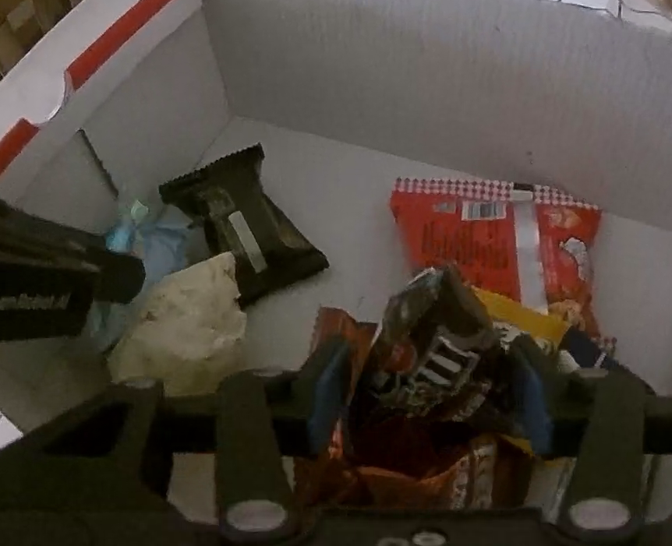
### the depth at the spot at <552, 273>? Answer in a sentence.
It's 21.1 cm away.

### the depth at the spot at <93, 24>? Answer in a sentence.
It's 43.4 cm away.

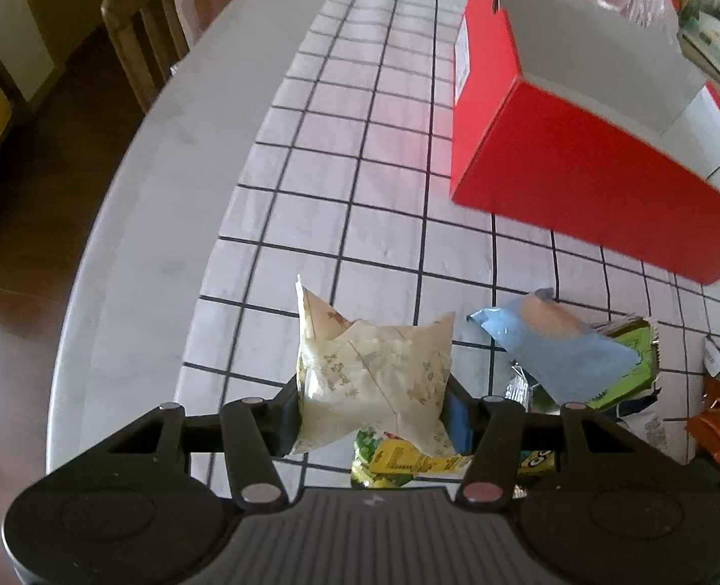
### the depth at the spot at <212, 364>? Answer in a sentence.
It's 18.2 cm away.

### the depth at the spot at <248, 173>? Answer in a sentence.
It's 22.4 cm away.

